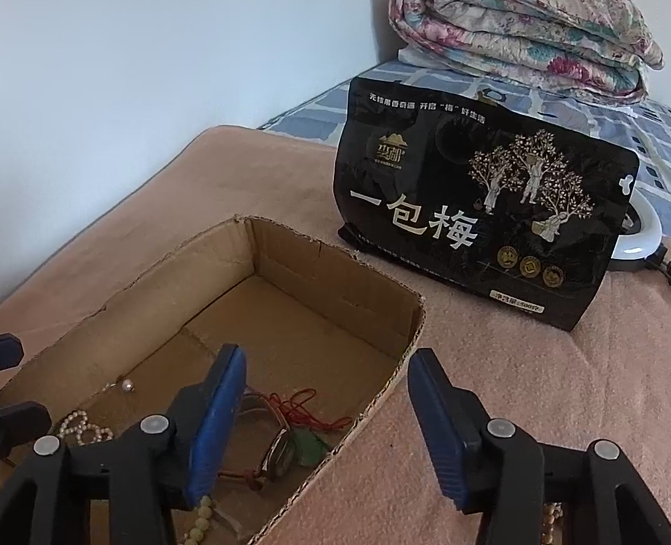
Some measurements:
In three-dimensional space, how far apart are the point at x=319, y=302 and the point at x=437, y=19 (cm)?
about 89.3 cm
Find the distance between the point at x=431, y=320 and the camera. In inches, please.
about 11.4 in
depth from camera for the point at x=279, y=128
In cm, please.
about 60.4 cm
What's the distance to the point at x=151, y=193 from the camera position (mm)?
about 438 mm
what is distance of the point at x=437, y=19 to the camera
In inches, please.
about 31.6 in
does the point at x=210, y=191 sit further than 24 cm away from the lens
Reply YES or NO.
YES
